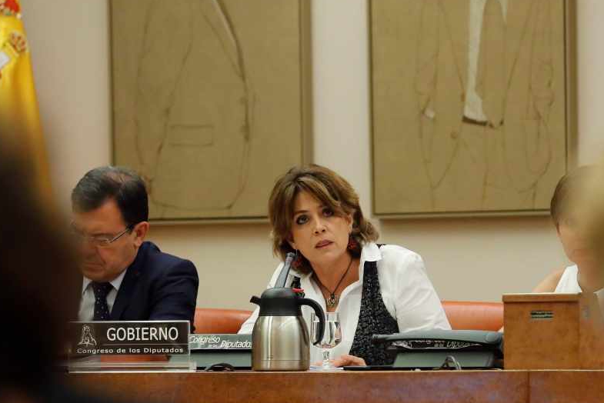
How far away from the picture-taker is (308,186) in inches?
327

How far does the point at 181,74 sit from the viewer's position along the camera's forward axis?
34.6 feet

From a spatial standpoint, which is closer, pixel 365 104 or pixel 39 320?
pixel 39 320

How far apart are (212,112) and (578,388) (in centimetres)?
503

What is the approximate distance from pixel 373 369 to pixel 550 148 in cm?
374

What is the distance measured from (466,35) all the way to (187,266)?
84.9 inches

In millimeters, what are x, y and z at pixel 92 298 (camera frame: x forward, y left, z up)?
(8341, 684, -315)

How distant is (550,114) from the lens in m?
9.95

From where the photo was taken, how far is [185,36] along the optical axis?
10.5 meters

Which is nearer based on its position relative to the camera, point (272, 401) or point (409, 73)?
point (272, 401)

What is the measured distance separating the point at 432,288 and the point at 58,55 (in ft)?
10.4

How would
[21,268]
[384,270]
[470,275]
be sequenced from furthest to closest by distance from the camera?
[470,275], [384,270], [21,268]

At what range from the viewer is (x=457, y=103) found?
33.0 feet

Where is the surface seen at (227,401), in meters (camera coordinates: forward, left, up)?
(6.03, 0.18, -0.47)

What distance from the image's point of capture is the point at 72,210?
8.50 m

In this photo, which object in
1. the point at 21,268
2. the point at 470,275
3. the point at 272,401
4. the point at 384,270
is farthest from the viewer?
the point at 470,275

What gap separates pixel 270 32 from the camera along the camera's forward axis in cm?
1038

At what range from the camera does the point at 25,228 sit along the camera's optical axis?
6.51ft

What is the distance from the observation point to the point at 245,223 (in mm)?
10486

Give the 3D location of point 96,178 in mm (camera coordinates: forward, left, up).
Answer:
(8413, 676, 75)

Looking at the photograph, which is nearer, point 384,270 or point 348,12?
point 384,270

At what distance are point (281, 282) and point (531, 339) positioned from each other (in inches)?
65.4

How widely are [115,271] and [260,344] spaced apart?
2.09 metres
